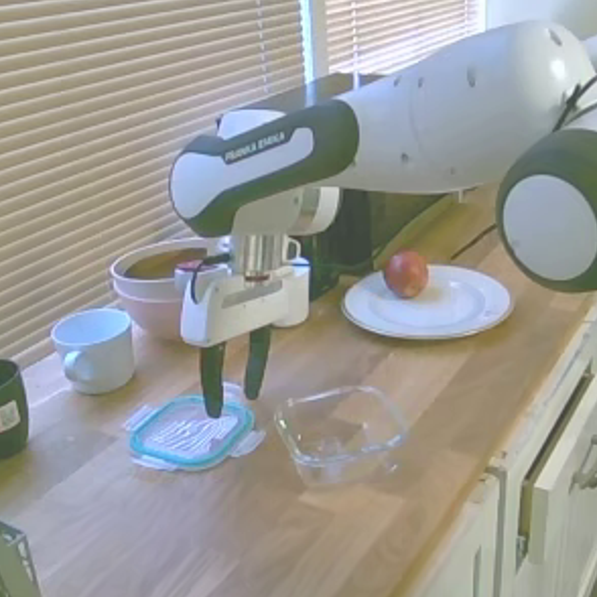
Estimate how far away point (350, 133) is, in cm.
62.6
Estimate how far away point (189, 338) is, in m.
0.861
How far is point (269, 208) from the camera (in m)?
0.776
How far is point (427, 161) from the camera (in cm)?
61.4
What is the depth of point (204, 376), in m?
0.919
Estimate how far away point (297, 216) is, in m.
0.801
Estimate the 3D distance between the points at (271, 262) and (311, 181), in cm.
24.8
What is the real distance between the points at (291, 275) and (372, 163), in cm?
37.8
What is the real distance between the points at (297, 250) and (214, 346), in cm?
17.0
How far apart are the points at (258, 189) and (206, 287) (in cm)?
18.4
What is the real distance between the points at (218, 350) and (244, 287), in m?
0.079
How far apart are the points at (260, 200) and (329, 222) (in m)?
0.135
